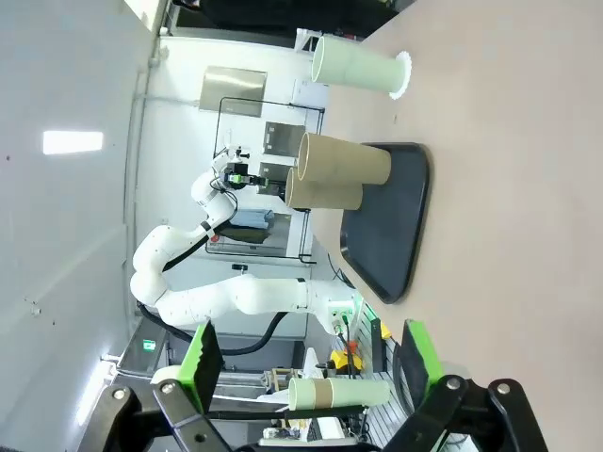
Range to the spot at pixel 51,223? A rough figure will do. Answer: 224 centimeters.
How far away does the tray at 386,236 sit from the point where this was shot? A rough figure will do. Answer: 59 centimeters.
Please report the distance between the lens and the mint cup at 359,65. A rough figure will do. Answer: 53 centimeters.
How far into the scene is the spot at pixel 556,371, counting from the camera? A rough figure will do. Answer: 22 centimeters.
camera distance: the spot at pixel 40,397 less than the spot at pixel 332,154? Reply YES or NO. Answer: NO.
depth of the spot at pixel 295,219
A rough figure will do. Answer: 444 centimeters.
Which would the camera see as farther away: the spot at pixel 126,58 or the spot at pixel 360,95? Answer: The spot at pixel 126,58.
